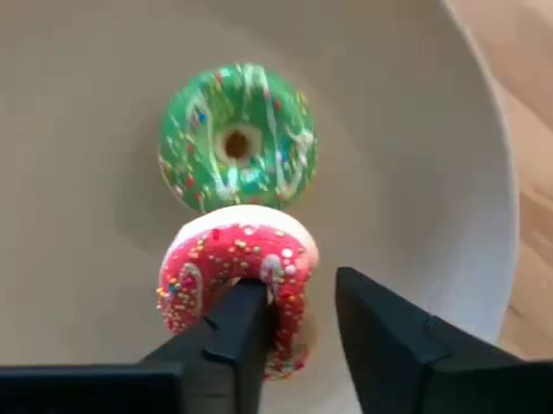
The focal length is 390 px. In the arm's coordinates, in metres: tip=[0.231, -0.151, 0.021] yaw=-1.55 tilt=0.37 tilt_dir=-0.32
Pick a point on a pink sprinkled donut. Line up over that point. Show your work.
Pink sprinkled donut: at (228, 280)
Where the gripper would land: (307, 281)
Error right in the picture ≈ -0.023 m
Error up in the picture ≈ 0.002 m
Picture right, in the arm's axes = (cos(yaw), sin(yaw)) = (cos(-1.55), sin(-1.55)) = (0.021, -1.000)
Picture up, in the arm's axes = (-sin(yaw), cos(yaw)) = (1.000, 0.021)
Move = error right * picture right + error up * picture up = -0.023 * (0.021, -1.000) + 0.002 * (1.000, 0.021) = (0.002, 0.023) m
Goal = tip + move = (0.231, -0.151) + (0.002, 0.023) = (0.233, -0.128) m
Distance to move = sqrt(0.002^2 + 0.023^2) = 0.023 m
Lined up before moving (within 0.02 m)? 0.023 >= 0.02, so no
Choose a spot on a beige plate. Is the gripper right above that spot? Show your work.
Beige plate: at (24, 179)
Where the gripper would land: (307, 281)
Error right in the picture ≈ -0.086 m
Error up in the picture ≈ 0.030 m
Picture right, in the arm's axes = (cos(yaw), sin(yaw)) = (cos(-1.55), sin(-1.55)) = (0.021, -1.000)
Picture up, in the arm's axes = (-sin(yaw), cos(yaw)) = (1.000, 0.021)
Move = error right * picture right + error up * picture up = -0.086 * (0.021, -1.000) + 0.030 * (1.000, 0.021) = (0.028, 0.087) m
Goal = tip + move = (0.231, -0.151) + (0.028, 0.087) = (0.259, -0.064) m
Distance to move = sqrt(0.028^2 + 0.087^2) = 0.091 m
Lined up (within 0.02 m)? 0.091 >= 0.02, so no
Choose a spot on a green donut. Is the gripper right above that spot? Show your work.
Green donut: at (238, 136)
Where the gripper would land: (307, 281)
Error right in the picture ≈ -0.019 m
Error up in the picture ≈ 0.042 m
Picture right, in the arm's axes = (cos(yaw), sin(yaw)) = (cos(-1.55), sin(-1.55)) = (0.021, -1.000)
Picture up, in the arm's axes = (-sin(yaw), cos(yaw)) = (1.000, 0.021)
Move = error right * picture right + error up * picture up = -0.019 * (0.021, -1.000) + 0.042 * (1.000, 0.021) = (0.042, 0.020) m
Goal = tip + move = (0.231, -0.151) + (0.042, 0.020) = (0.273, -0.131) m
Distance to move = sqrt(0.042^2 + 0.020^2) = 0.047 m
Lined up (within 0.02 m)? 0.047 >= 0.02, so no
